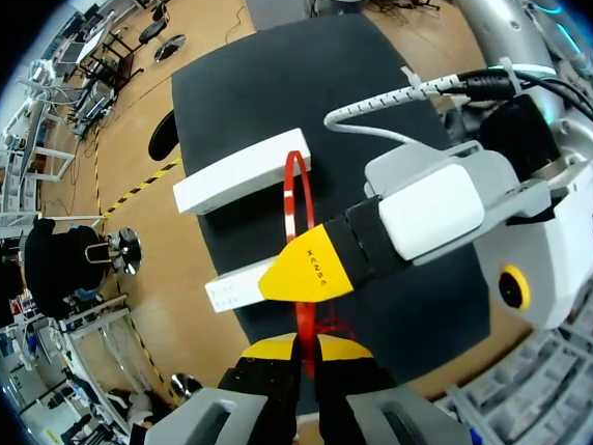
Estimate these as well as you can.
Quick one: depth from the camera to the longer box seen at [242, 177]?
Roughly 15.3 inches from the viewpoint.

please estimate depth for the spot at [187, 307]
52.3 inches or so.

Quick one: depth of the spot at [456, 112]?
It's about 34.4 inches away.

